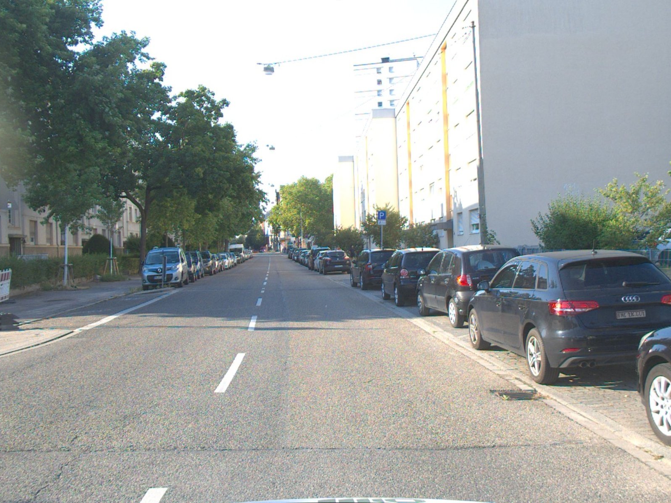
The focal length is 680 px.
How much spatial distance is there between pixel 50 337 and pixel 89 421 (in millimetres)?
7238

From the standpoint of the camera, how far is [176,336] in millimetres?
12880

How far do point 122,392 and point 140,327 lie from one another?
7.00m

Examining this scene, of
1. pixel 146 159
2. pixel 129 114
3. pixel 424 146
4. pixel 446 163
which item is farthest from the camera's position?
pixel 424 146

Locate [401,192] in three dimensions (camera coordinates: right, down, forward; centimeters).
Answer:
(711, -608, 7329)

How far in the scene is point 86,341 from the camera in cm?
1226

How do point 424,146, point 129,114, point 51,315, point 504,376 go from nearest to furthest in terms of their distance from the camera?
point 504,376, point 51,315, point 129,114, point 424,146

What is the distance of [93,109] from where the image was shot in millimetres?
19278

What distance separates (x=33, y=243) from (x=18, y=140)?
3541 cm

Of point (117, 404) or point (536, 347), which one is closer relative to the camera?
point (117, 404)

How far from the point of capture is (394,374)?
28.9ft

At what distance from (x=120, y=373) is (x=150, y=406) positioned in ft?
7.30

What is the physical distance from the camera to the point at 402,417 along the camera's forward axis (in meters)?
6.51

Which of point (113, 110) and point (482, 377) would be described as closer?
point (482, 377)

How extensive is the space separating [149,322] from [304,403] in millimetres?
9190

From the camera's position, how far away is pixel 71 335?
42.8 feet

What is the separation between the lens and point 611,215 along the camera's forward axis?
2437cm

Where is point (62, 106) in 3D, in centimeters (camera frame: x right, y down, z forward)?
(-768, -389, 1905)

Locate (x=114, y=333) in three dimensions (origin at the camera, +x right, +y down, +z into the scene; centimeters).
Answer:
(-438, 155, 1343)

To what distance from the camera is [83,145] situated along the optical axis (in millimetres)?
19598

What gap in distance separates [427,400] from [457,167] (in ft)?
125

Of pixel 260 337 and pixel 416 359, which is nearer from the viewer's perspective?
pixel 416 359

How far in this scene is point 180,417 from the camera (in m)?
6.52
